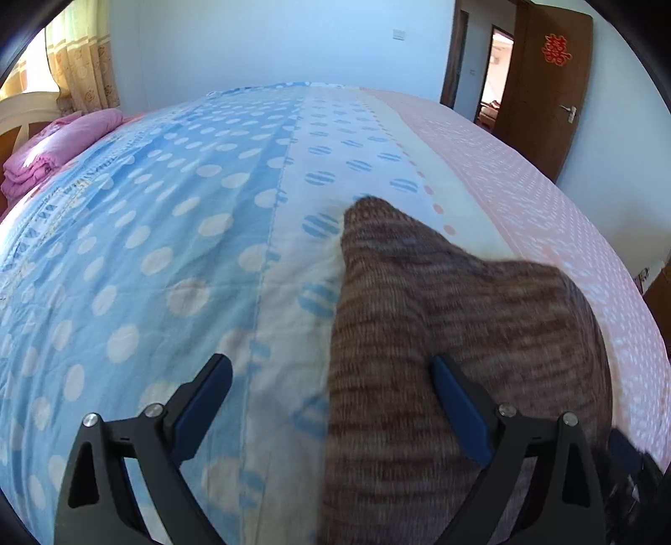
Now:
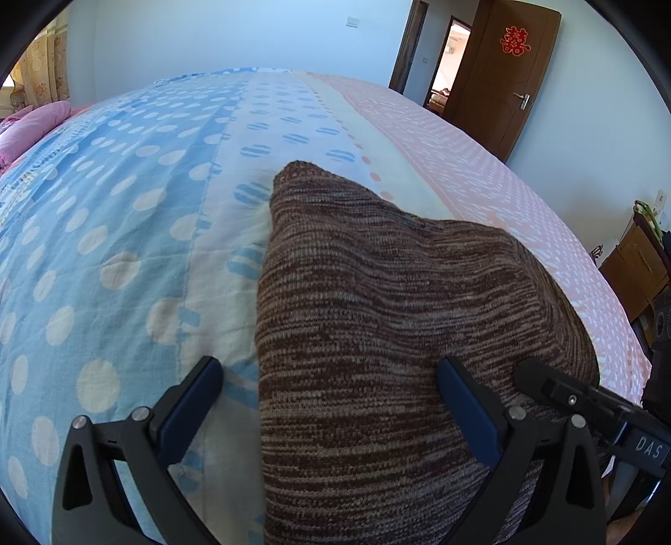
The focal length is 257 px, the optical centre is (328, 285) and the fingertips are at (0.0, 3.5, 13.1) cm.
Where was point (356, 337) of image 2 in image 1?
[422, 390]
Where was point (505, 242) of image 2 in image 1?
[559, 286]
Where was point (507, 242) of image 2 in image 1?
[561, 286]
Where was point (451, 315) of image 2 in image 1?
[508, 358]
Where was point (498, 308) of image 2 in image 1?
[551, 352]
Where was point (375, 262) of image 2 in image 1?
[442, 315]
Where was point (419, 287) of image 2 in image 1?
[478, 338]
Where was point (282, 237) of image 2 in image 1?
[360, 287]
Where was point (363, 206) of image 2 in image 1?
[433, 253]
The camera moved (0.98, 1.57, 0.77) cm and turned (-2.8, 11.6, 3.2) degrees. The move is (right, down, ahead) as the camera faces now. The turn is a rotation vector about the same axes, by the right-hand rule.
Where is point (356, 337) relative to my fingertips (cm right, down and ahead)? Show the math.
In image 1: (422, 390)
Lens distortion: too large to triangulate
Depth by eye ~ 9.2 cm
Right of the camera = (x - centre x) * depth / focal length = (356 - 328) * 9.2 / 257 = 1.0 cm
Down from the camera = (y - centre y) * depth / focal length = (337 - 285) * 9.2 / 257 = 1.9 cm
Offset = (right, down, depth) - fingertips = (1.0, 1.9, 9.2) - (0.0, 3.5, 13.1) = (1.0, -1.6, -3.9) cm
Between the fingers? no
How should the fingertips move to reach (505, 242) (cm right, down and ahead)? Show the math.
In image 1: (559, 286)
Lens distortion: too large to triangulate
Depth by eye ~ 15.1 cm
Right of the camera ~ 12.7 cm
Down from the camera ~ -3.1 cm
Offset = (right, down, depth) - fingertips = (12.7, -3.1, 15.1) - (0.0, 3.5, 13.1) = (12.7, -6.6, 2.0) cm
Between the fingers? no
